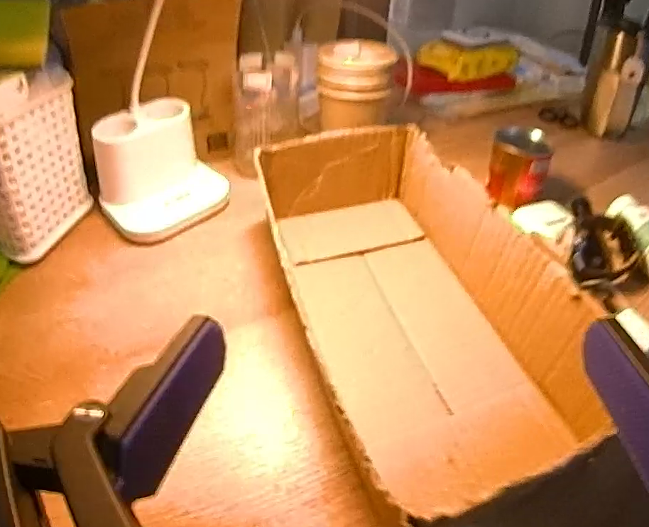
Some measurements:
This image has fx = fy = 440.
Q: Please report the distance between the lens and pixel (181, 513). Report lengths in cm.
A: 17.7 centimetres
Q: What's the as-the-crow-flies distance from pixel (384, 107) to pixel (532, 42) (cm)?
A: 43.8 centimetres
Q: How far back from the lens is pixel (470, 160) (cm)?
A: 43.4 centimetres
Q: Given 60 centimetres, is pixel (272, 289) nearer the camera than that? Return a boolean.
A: true
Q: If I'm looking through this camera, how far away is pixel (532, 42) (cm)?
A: 60.4 centimetres
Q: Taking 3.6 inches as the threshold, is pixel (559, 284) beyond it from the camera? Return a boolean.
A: true
